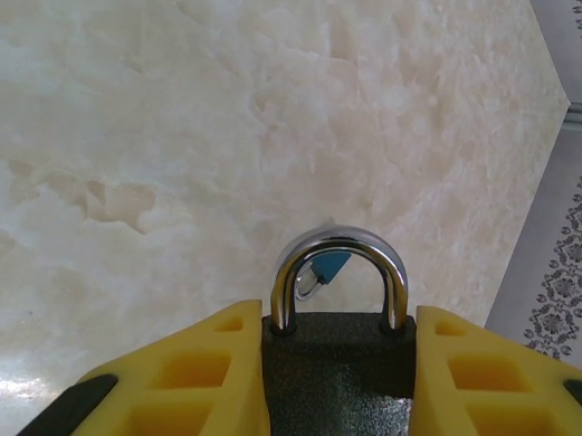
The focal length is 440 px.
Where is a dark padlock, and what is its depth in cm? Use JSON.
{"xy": [339, 369], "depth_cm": 8.5}
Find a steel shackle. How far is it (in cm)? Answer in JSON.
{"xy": [326, 239], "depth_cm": 8.5}
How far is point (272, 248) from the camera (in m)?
0.336
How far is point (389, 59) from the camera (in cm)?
38.9
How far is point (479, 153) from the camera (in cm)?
54.5
